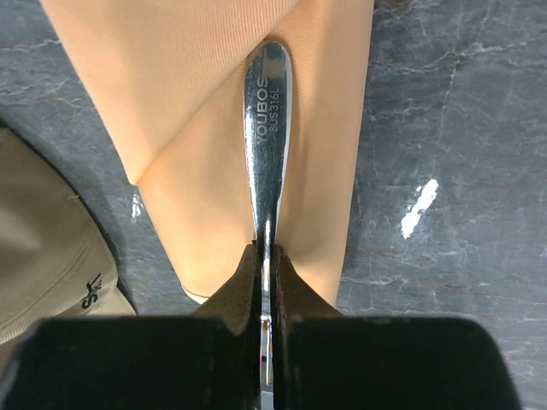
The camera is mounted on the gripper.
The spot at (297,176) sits 12 cm from the camera.
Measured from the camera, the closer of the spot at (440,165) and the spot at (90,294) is the spot at (440,165).
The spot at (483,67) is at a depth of 10 cm.
